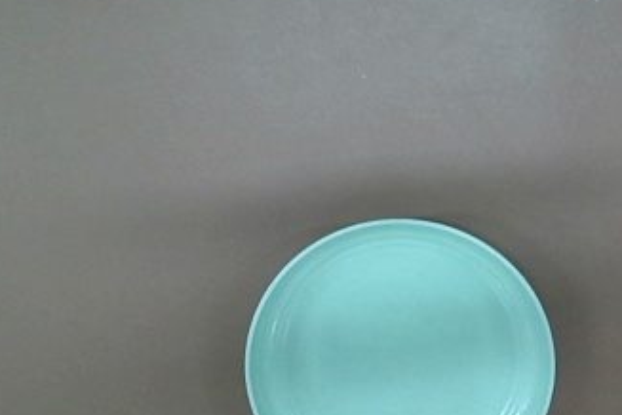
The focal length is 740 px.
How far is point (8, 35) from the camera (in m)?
0.46
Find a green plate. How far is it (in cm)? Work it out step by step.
Location: (402, 360)
Opposite edges: (246, 365), (554, 365)
Span in the image = 554 − 246 = 308 px
Physical span ≈ 19.9 cm
Depth = focal length × physical span / span in the image = 740 × 19.9 / 308 = 47.8 cm
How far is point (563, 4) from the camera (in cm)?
45.5
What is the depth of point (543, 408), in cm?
48.1
